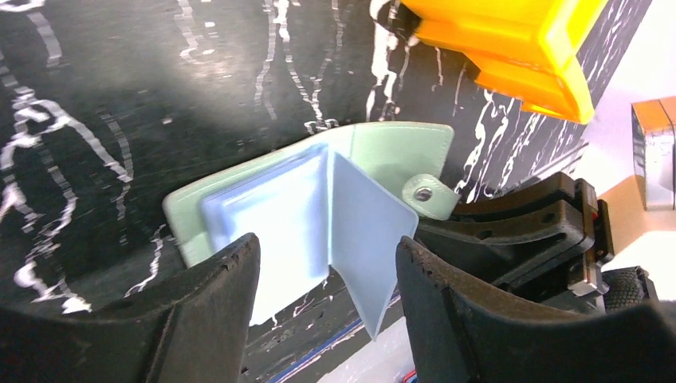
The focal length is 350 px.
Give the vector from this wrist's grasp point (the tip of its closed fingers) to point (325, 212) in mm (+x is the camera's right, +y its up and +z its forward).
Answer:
(-1, 8, 33)

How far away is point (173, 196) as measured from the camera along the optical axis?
0.459 ft

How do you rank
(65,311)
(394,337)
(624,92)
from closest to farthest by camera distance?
(65,311) → (394,337) → (624,92)

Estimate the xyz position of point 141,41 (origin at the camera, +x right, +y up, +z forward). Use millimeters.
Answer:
(-61, 49, 110)

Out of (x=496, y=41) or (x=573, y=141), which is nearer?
(x=496, y=41)

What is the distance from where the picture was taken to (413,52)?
197mm

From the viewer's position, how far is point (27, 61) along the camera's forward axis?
0.10m

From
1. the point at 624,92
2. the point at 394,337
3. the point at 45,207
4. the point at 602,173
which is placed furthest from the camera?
the point at 602,173

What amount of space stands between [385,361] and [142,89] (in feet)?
1.48

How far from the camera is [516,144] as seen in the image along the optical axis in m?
0.38

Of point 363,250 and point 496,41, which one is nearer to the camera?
point 496,41

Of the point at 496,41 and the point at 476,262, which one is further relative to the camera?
the point at 476,262

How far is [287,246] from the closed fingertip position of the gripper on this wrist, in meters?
0.04

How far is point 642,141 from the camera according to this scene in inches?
5.59

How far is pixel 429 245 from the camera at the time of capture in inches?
8.50

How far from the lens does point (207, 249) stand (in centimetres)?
15.5

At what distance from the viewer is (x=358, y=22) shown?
0.16 m

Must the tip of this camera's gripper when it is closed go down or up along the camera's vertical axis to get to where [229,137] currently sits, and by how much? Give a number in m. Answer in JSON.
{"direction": "up", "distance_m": 0.042}

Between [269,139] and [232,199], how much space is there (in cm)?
3.5

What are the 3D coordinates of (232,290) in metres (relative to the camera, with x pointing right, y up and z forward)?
(-0.030, -0.029, 0.103)

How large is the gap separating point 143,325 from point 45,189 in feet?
0.29

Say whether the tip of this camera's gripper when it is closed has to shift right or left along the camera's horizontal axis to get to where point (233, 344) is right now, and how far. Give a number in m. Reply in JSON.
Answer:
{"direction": "left", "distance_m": 0.028}

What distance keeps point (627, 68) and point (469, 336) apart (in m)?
0.65

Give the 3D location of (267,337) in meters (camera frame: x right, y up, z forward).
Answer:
(-0.046, -0.102, 0.246)

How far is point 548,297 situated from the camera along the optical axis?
171 millimetres

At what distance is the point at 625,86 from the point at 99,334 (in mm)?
711

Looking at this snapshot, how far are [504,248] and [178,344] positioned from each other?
0.17m
